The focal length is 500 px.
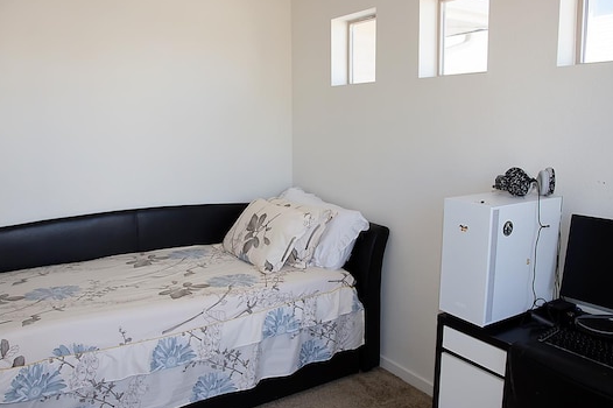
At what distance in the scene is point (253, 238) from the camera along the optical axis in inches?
116

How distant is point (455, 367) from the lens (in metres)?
1.96

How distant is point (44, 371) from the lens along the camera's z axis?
1976 mm

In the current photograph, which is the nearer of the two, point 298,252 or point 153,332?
point 153,332

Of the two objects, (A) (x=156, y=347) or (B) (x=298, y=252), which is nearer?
(A) (x=156, y=347)

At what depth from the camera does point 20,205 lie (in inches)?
111

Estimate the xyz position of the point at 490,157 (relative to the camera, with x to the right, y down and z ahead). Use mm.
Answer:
(852, -215, 2369)

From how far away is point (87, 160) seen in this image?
9.85 feet

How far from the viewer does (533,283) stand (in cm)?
202

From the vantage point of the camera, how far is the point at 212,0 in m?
3.31

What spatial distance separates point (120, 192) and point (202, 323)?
125 centimetres

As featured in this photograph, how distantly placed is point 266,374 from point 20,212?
1.69m

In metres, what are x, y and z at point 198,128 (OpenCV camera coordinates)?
(-0.74, -0.51, 3.38)

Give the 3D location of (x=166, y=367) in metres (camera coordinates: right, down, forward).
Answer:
(-0.62, 0.73, 2.21)

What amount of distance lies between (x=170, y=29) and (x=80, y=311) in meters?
1.90

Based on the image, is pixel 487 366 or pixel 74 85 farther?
pixel 74 85

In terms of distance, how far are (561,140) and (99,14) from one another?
102 inches

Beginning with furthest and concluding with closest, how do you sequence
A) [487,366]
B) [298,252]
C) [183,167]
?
1. [183,167]
2. [298,252]
3. [487,366]

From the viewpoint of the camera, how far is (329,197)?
11.1 feet

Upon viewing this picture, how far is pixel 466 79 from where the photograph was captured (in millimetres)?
2443

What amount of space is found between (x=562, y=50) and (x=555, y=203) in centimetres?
63

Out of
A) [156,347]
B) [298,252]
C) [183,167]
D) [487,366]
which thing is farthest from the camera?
[183,167]

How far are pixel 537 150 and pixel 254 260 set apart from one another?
152 centimetres
